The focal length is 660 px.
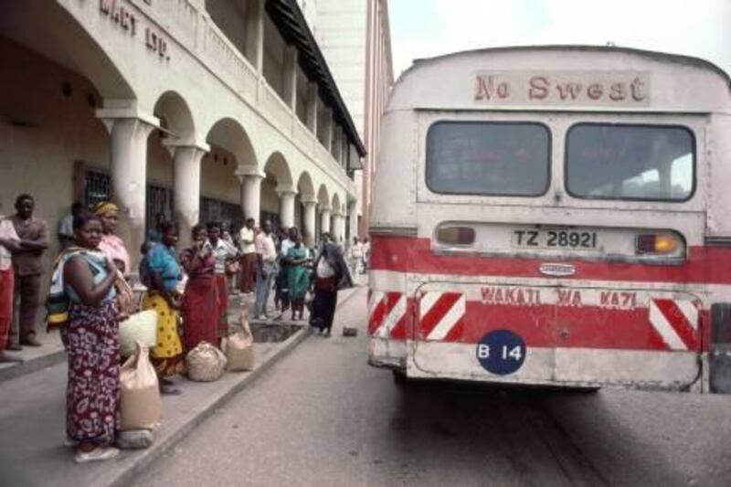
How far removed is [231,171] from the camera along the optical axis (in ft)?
66.8

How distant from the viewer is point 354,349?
9750 millimetres

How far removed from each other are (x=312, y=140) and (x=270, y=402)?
1870 cm

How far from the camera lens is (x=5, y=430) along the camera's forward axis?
15.8ft

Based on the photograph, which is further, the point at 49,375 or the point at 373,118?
the point at 373,118

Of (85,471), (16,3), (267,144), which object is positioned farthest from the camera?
(267,144)

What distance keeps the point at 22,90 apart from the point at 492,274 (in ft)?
25.9

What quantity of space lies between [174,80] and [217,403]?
6.11m

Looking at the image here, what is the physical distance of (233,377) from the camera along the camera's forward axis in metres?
6.94

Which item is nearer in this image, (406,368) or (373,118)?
(406,368)

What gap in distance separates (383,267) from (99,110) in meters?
5.92

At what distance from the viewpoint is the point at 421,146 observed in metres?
4.86

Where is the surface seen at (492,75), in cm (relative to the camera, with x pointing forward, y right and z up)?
(477, 92, 122)

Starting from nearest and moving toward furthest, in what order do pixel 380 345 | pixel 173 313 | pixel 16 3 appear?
1. pixel 380 345
2. pixel 173 313
3. pixel 16 3

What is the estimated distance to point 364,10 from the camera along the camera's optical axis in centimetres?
5269

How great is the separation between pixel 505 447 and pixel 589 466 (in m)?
0.68

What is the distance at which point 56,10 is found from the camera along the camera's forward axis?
23.6 ft

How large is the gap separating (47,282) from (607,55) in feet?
29.4

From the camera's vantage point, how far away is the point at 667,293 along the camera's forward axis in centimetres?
454

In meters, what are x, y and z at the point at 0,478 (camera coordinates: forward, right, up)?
(3.96, -2.20, -1.41)

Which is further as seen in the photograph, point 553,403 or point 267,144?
point 267,144

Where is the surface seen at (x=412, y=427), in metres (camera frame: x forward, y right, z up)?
(5.69, 0.41, -1.59)

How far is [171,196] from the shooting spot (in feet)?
48.8
